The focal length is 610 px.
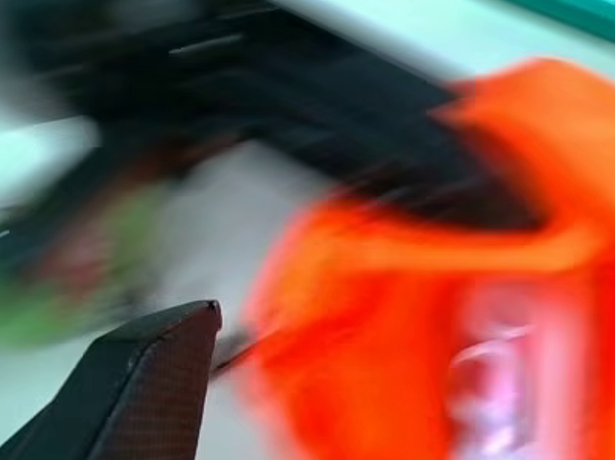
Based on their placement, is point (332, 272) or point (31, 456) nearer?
point (31, 456)

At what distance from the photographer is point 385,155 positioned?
0.116 m

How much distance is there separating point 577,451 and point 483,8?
26.2 cm

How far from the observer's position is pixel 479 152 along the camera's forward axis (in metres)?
0.120

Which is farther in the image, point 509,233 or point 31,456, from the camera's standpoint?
point 509,233

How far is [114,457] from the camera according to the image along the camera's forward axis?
0.065 m

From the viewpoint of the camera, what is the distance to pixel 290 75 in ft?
0.396

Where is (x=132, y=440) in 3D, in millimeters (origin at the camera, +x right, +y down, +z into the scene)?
(-19, 24, 68)

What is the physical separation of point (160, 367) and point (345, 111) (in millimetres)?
63

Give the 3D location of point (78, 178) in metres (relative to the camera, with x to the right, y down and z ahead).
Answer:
(-0.049, -0.011, 0.136)

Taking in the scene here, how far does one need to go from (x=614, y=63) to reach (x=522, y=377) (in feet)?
0.706

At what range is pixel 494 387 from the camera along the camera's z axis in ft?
0.461

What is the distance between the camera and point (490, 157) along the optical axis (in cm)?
12.1

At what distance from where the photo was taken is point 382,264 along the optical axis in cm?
12.7

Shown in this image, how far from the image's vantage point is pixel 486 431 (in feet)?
0.453

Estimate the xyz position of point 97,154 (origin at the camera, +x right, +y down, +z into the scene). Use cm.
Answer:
(-4.4, -1.6, 13.4)

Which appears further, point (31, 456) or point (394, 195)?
point (394, 195)

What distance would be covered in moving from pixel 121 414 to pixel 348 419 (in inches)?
3.15

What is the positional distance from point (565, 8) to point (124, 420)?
12.57 inches

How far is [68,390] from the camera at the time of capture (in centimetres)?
6.9

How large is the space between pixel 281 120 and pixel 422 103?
2.8 cm
